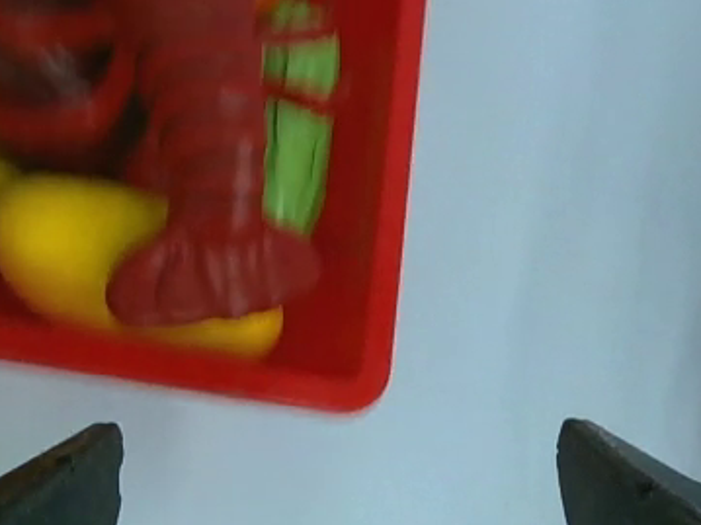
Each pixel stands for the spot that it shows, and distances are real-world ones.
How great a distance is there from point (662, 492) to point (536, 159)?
37.3cm

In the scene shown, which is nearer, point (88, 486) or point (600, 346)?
point (88, 486)

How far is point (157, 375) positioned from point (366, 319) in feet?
0.287

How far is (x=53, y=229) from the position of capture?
0.258m

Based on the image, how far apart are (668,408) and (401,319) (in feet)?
0.654

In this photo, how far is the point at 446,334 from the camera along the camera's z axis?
0.403 metres

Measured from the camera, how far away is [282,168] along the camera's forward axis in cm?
32.9

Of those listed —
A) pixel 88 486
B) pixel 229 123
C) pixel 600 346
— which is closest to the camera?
pixel 88 486

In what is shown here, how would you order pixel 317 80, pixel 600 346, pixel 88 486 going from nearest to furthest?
pixel 88 486 < pixel 317 80 < pixel 600 346

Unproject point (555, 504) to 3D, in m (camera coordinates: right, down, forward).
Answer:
(0.114, 0.134, 0.416)

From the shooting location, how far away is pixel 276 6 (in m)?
0.354

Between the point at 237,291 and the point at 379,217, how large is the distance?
0.080 m

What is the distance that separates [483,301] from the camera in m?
0.419

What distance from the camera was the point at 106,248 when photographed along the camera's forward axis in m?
0.263

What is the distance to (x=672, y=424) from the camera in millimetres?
470

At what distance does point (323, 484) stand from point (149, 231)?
0.155 meters

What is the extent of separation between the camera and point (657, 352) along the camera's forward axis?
47.4 centimetres

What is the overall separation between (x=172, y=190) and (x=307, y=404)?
90 mm

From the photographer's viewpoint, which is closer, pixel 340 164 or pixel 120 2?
pixel 120 2

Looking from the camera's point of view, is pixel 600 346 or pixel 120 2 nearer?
pixel 120 2

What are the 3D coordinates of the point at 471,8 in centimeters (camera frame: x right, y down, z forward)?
(6.9, -14.5, 45.5)

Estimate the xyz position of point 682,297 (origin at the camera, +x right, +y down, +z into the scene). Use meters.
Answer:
(0.214, 0.022, 0.494)

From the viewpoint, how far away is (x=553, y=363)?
0.433m
